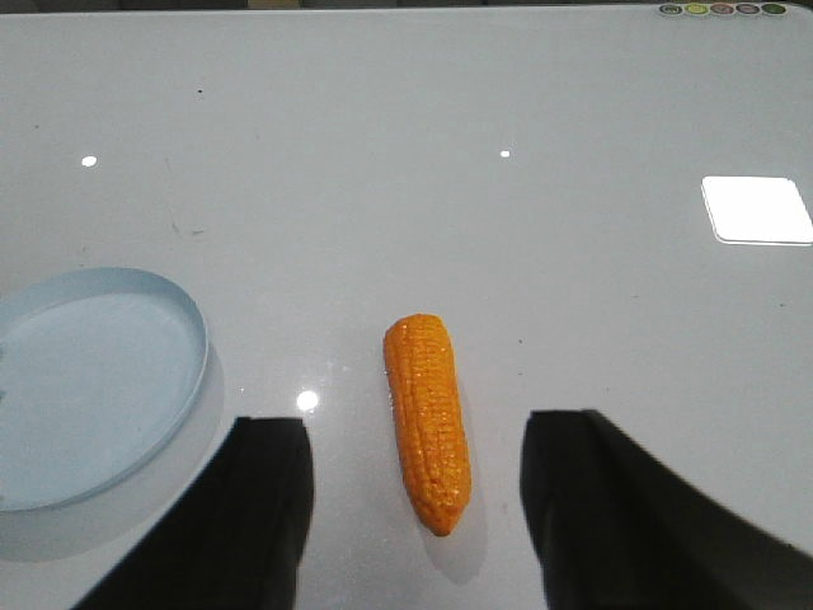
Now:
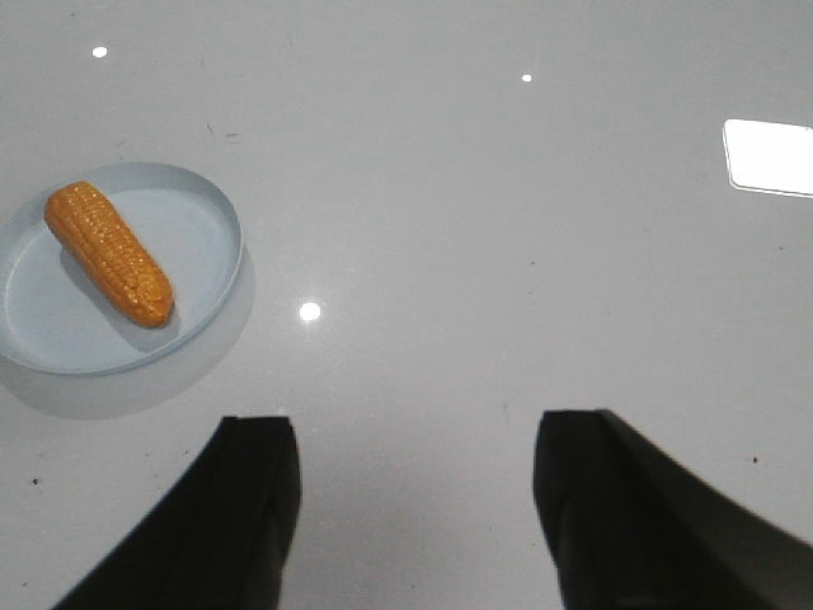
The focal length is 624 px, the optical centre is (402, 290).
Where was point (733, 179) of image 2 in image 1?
[718, 234]
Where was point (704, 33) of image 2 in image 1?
[668, 96]
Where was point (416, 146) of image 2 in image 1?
[388, 228]
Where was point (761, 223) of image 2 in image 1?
[755, 277]
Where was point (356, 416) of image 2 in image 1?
[339, 529]
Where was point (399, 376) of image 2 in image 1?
[385, 478]
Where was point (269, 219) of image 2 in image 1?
[238, 315]
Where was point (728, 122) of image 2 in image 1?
[706, 180]
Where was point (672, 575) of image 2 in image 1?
on the gripper
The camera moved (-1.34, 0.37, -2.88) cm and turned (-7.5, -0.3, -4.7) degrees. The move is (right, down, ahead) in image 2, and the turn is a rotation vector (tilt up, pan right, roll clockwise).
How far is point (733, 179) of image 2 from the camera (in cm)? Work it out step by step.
Same point in image 1: (718, 234)
Lens distortion: small
With the camera's turn undone = (718, 234) rotated by (7.5, 0.3, 4.7) degrees = (735, 177)
Shift in x = 735 − 733 = 2 px, too small to triangulate
Estimated depth ≈ 50.7 cm
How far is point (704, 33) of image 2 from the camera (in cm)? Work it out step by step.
Same point in image 1: (668, 96)
Lens distortion: small
With the camera's turn undone = (668, 96) rotated by (7.5, 0.3, 4.7) degrees = (704, 26)
Shift in y = 26 − 33 = -7 px, too small to triangulate
Estimated depth ≈ 61.5 cm
